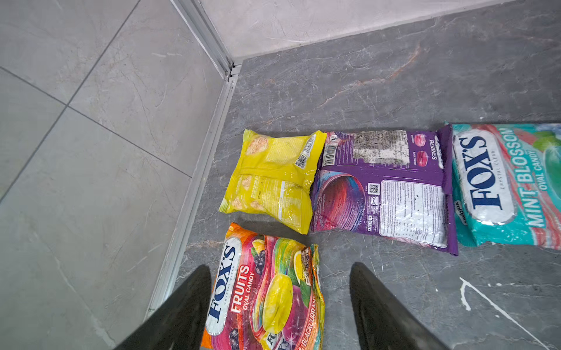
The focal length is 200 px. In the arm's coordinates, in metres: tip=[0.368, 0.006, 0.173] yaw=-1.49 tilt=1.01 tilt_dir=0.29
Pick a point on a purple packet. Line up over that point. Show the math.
Purple packet: at (382, 190)
Spot straight below the gripper: (318, 282)
Gap right in the picture: about 0.081 m
Gap up in the picture: about 0.080 m
Picture right, in the arm's axes = (cos(yaw), sin(yaw)) = (cos(-1.49), sin(-1.49)) = (0.081, -0.997)
Picture up, in the arm's axes = (-sin(yaw), cos(yaw)) = (0.997, 0.081)
Move = gap right * picture right + gap up * picture up = 0.081 * (0.081, -0.997) + 0.080 * (0.997, 0.081) = (0.086, -0.074) m
Goal = tip + move = (0.368, 0.006) + (0.086, -0.074) = (0.454, -0.068) m
Distance to move = sqrt(0.086^2 + (-0.074)^2) = 0.113 m
Lined up before moving (within 0.02 m)? 0.113 >= 0.02, so no
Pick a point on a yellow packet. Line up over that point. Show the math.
Yellow packet: at (271, 179)
Spot straight below the gripper: (318, 282)
Gap right in the picture: about -0.043 m
Gap up in the picture: about 0.106 m
Picture right, in the arm's axes = (cos(yaw), sin(yaw)) = (cos(-1.49), sin(-1.49)) = (0.081, -0.997)
Picture up, in the arm's axes = (-sin(yaw), cos(yaw)) = (0.997, 0.081)
Move = gap right * picture right + gap up * picture up = -0.043 * (0.081, -0.997) + 0.106 * (0.997, 0.081) = (0.102, 0.051) m
Goal = tip + move = (0.368, 0.006) + (0.102, 0.051) = (0.470, 0.057) m
Distance to move = sqrt(0.102^2 + 0.051^2) = 0.114 m
Lined up before moving (within 0.02 m)? 0.114 >= 0.02, so no
